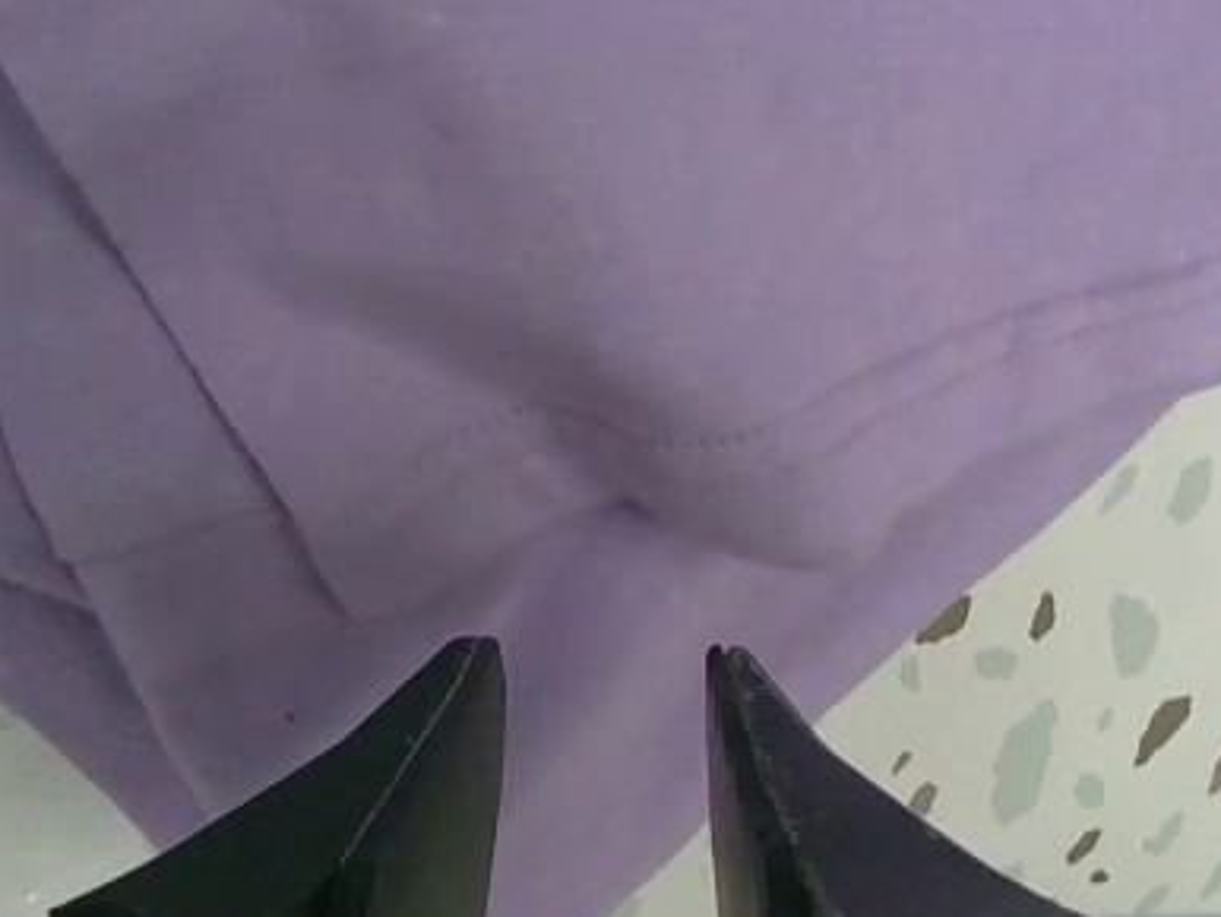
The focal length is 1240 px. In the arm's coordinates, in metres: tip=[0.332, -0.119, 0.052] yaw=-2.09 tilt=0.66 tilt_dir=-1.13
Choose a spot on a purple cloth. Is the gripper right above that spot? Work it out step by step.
Purple cloth: pixel (292, 191)
Spot straight below the gripper: (508, 559)
Gap right in the image ≈ -0.029 m
Gap up in the image ≈ 0.055 m
Image right, in the arm's axes = (cos(yaw), sin(yaw)) = (cos(-2.09), sin(-2.09)) = (-0.496, -0.868)
Image up, in the arm's axes = (-sin(yaw), cos(yaw)) = (0.868, -0.496)
Move = gap right × image right + gap up × image up = -0.029 × (-0.496, -0.868) + 0.055 × (0.868, -0.496) = (0.062, -0.002) m
Target = tip + move = (0.332, -0.119) + (0.062, -0.002) = (0.394, -0.121) m
Distance to move = √(0.062² + (-0.002)²) = 0.062 m
Lined up (within 0.02 m)? 0.062 ≥ 0.02, so no
